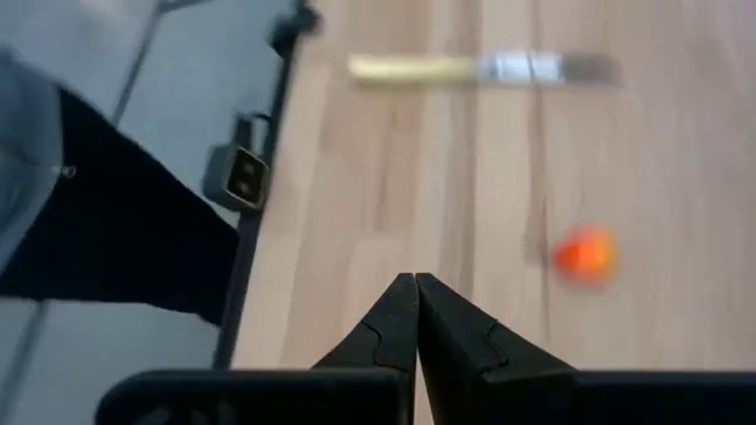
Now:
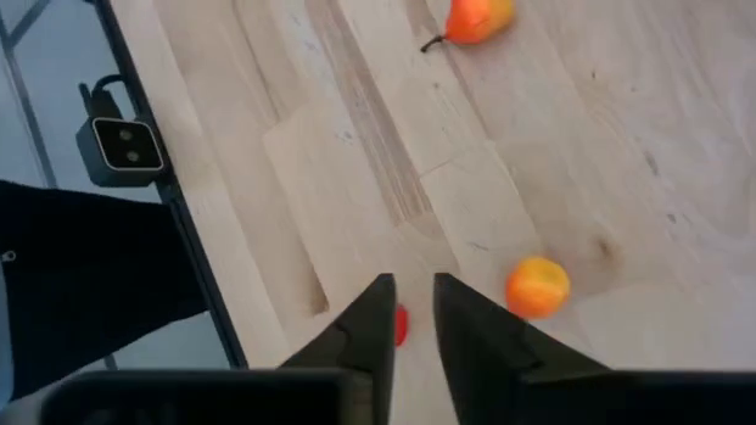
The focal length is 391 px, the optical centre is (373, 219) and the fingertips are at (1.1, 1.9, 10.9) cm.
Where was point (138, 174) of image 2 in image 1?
[237, 202]
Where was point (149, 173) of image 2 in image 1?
[245, 205]
